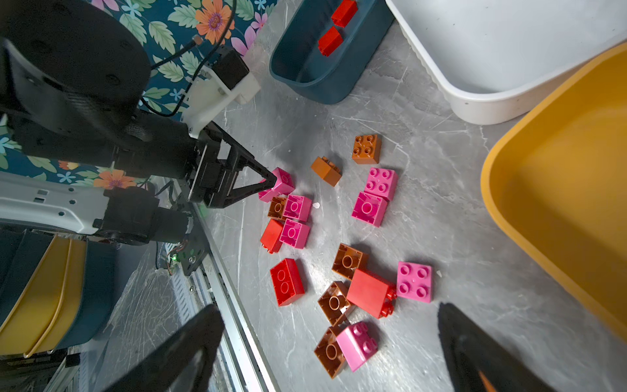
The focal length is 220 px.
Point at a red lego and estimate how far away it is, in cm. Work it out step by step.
Location: (284, 272)
Edges: (273, 285), (300, 277)
Span in the image = sqrt((300 - 273)^2 + (285 - 277)^2) = 28 px
Actual span ≈ 3.8 cm
Distance from the camera = focal length * actual span / span in the image = 220 * 3.8 / 28 = 29.9 cm
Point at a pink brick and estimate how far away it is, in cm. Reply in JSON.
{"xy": [412, 276], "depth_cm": 21.8}
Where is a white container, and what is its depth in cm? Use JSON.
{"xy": [497, 52], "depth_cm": 25.3}
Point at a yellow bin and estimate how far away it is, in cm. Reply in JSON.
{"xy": [554, 176], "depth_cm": 19.5}
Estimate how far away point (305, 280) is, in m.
0.301
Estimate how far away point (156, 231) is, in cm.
42.5
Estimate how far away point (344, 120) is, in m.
0.349
